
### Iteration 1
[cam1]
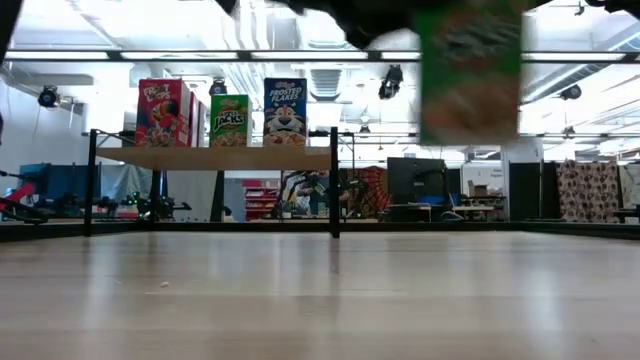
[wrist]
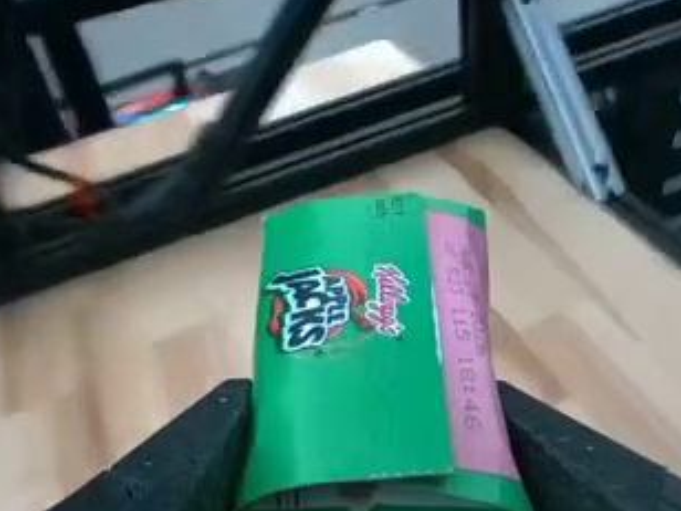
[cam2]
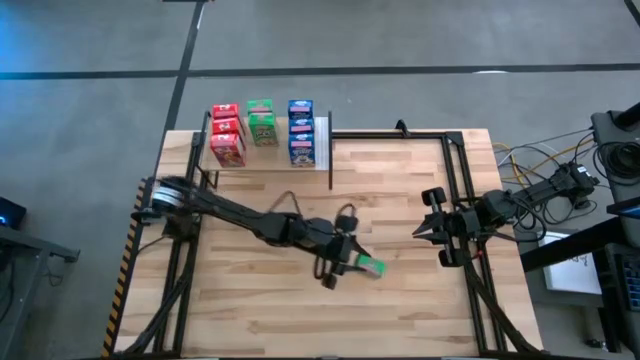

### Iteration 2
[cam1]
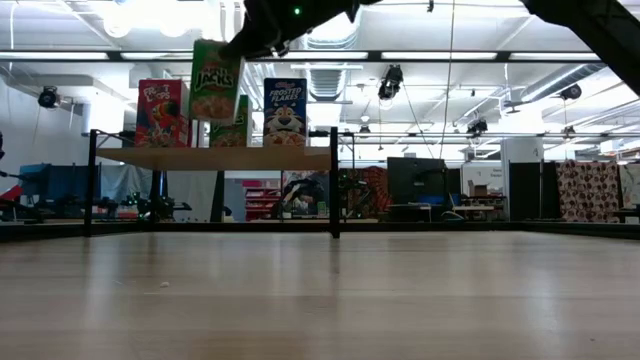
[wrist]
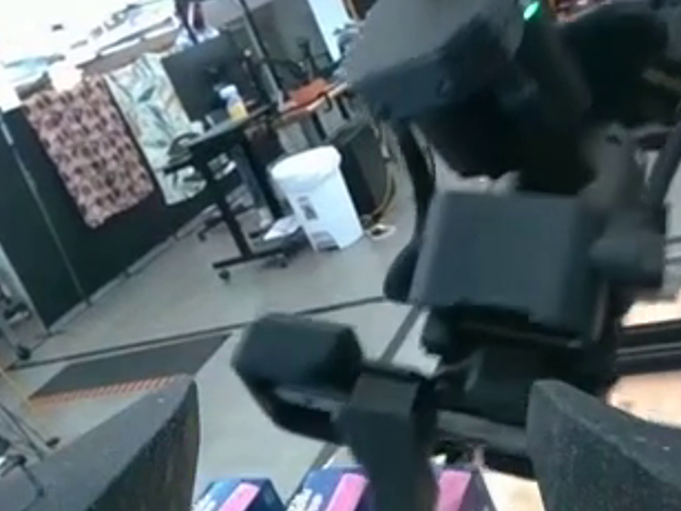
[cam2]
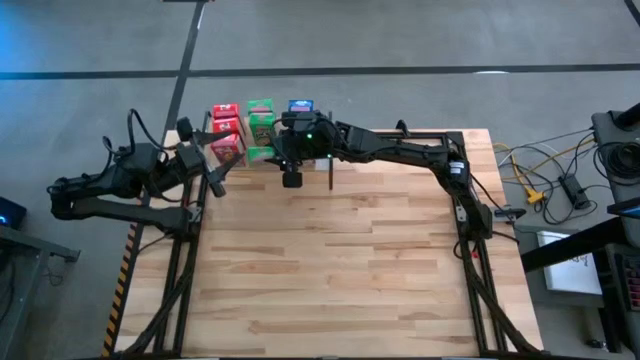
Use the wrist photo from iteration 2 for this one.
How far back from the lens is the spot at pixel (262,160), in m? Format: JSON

{"result_m": 5.025}

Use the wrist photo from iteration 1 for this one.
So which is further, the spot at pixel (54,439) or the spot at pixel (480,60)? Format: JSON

{"result": "spot at pixel (480,60)"}

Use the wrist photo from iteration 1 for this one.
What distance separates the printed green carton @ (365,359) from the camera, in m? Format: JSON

{"result_m": 0.091}

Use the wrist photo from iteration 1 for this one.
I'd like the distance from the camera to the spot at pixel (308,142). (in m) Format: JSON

{"result_m": 0.521}

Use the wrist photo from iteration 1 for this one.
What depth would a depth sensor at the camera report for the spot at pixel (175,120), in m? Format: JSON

{"result_m": 0.576}

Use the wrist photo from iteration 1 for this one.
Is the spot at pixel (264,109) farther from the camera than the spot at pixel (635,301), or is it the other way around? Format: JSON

{"result": "spot at pixel (264,109)"}

